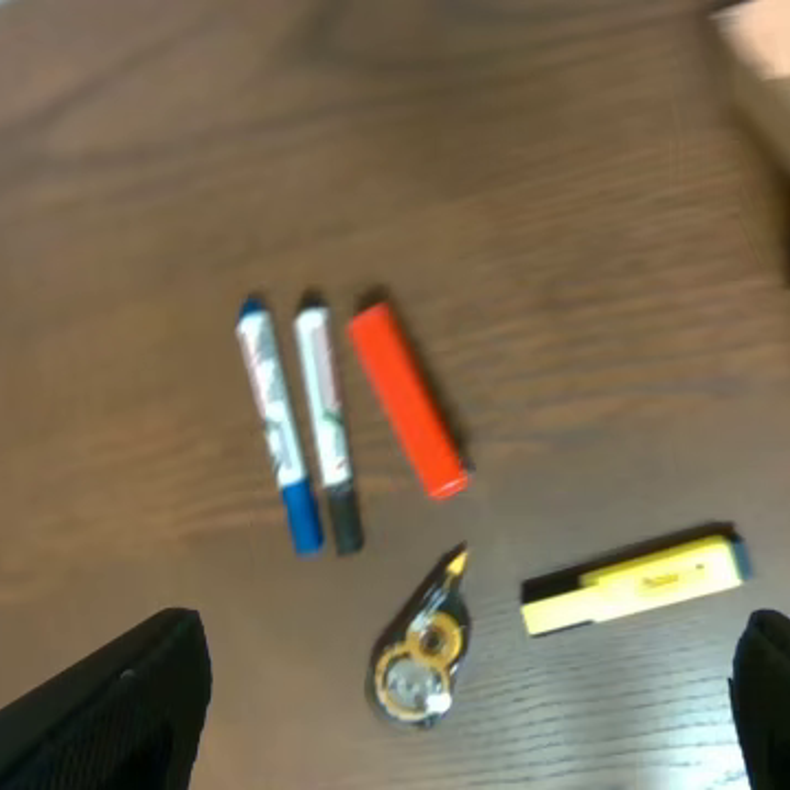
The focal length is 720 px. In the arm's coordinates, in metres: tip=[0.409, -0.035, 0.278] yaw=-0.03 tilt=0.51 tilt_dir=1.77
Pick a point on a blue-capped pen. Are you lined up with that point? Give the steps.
Blue-capped pen: pixel (255, 325)
Going straight down, the gripper lands at: (529, 483)
Error right in the image ≈ -0.149 m
Error up in the image ≈ 0.084 m
Image right, in the arm's axes = (cos(yaw), sin(yaw)) = (cos(-0.03), sin(-0.03)) = (1.000, -0.030)
Image up, in the arm's axes = (-sin(yaw), cos(yaw)) = (0.030, 1.000)
Move = error right × image right + error up × image up = -0.149 × (1.000, -0.030) + 0.084 × (0.030, 1.000) = (-0.146, 0.088) m
Target = tip + move = (0.409, -0.035) + (-0.146, 0.088) = (0.263, 0.053) m
Length of the move = √((-0.146)² + 0.088²) = 0.170 m
Lined up (within 0.02 m)? 0.170 ≥ 0.02, so no
